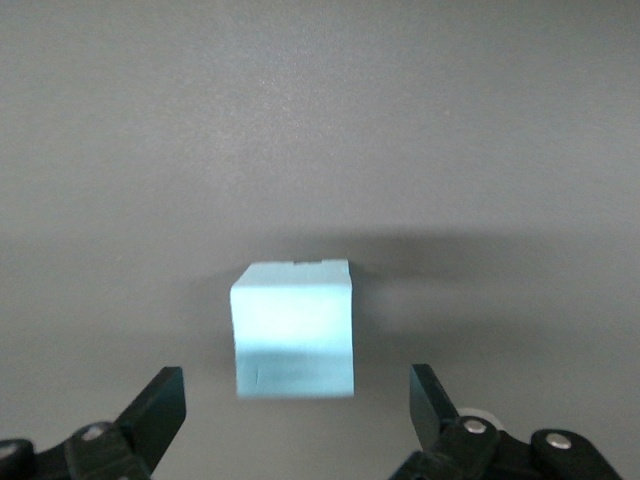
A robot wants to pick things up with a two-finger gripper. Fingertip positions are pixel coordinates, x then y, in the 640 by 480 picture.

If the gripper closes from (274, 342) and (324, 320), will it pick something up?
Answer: No

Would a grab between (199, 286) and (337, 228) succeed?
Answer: No

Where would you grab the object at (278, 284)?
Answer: [[226, 321], [370, 318]]

